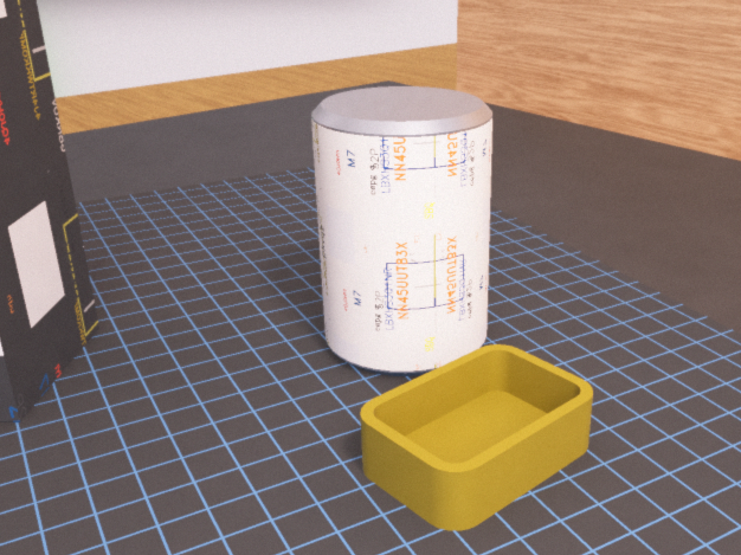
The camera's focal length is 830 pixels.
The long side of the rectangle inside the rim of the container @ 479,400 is 68 mm.
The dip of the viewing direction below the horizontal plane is 24 deg.
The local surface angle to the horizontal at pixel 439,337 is 90 deg.
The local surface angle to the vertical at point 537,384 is 0 deg.
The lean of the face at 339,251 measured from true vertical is 0 deg.
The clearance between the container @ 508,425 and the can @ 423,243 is 22 mm.
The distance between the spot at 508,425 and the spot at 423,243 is 78 mm.
